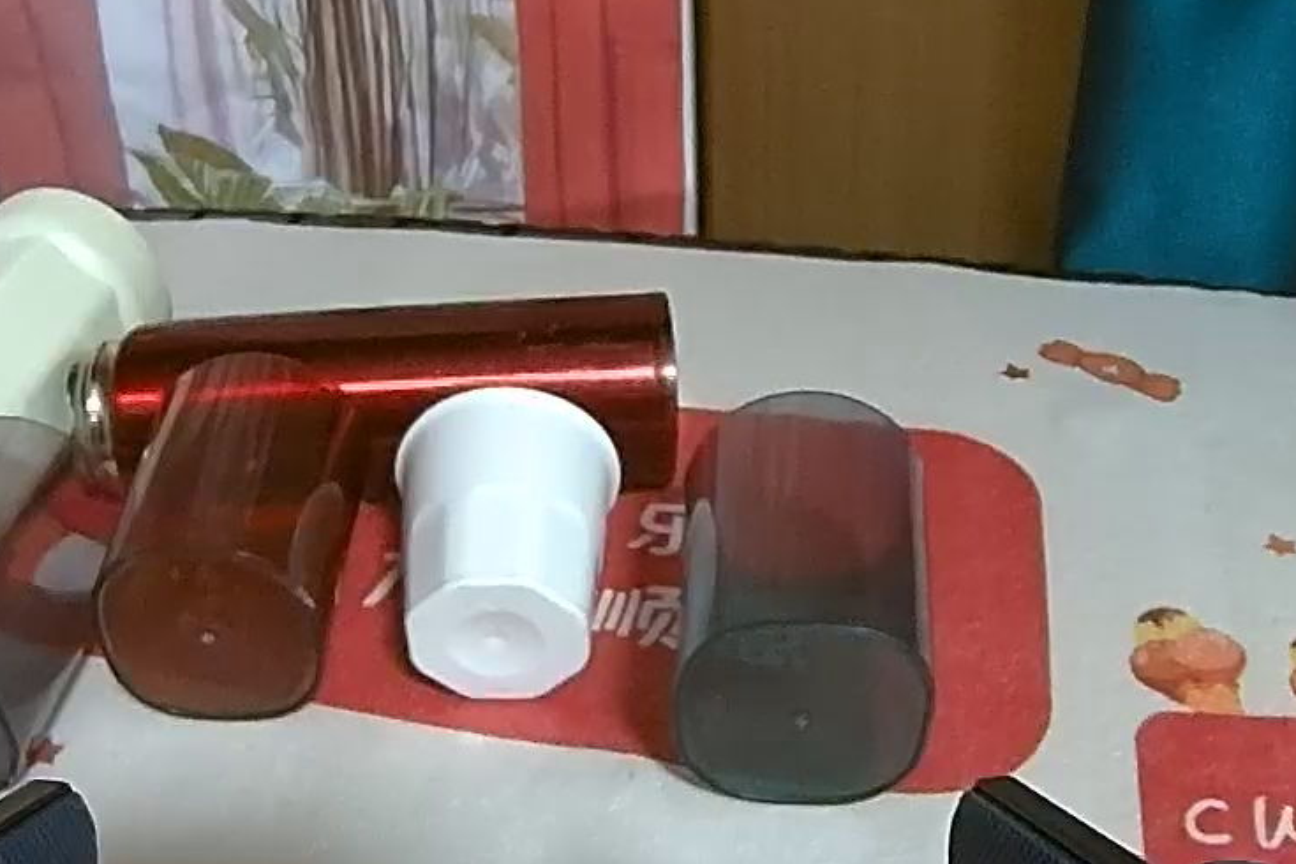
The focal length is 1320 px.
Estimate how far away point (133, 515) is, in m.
0.343
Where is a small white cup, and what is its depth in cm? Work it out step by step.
Location: (510, 475)
Endpoints: (507, 387), (507, 699)
Apparent span = 699 − 387 = 312 px
True span ≈ 8.6 cm
Depth = focal length × true span ÷ apparent span = 1320 × 8.6 ÷ 312 = 36.4 cm
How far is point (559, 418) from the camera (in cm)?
36.7
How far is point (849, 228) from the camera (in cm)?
73.0
